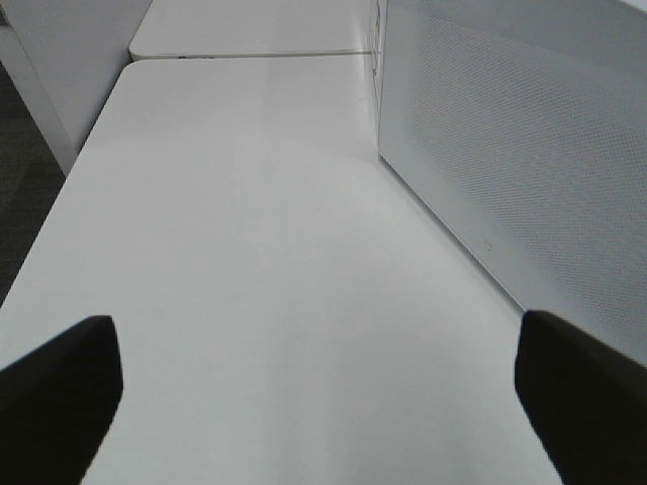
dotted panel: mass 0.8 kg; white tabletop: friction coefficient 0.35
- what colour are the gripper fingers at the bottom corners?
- black
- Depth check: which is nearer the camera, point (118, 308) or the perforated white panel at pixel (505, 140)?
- the perforated white panel at pixel (505, 140)
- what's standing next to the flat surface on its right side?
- a grey-white panel with a fine dotted texture stands along the right side of the white surface.
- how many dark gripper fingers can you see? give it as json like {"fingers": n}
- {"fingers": 2}
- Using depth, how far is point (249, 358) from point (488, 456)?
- approximately 18.1 cm
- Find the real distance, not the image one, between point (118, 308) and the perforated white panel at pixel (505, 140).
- approximately 33.3 cm
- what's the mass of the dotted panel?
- the dotted panel's mass is 0.8 kg.
